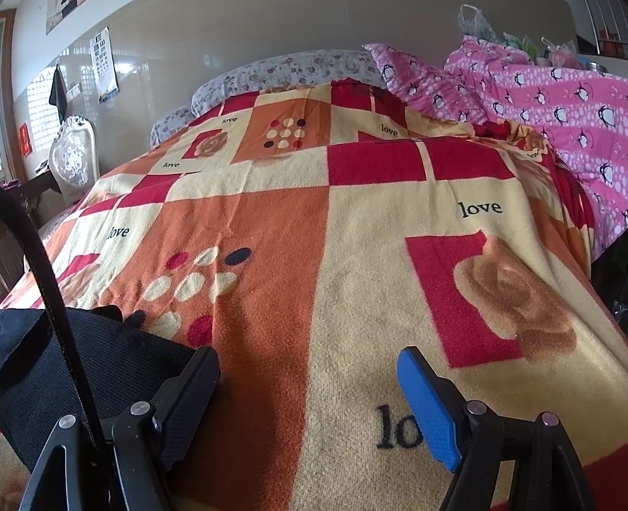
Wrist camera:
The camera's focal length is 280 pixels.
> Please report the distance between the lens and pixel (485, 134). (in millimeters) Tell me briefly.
760 mm.
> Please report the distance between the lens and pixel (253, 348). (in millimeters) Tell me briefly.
170 mm.
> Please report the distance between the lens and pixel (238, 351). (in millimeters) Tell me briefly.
168 mm.
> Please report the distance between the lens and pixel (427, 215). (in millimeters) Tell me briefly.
294 mm.
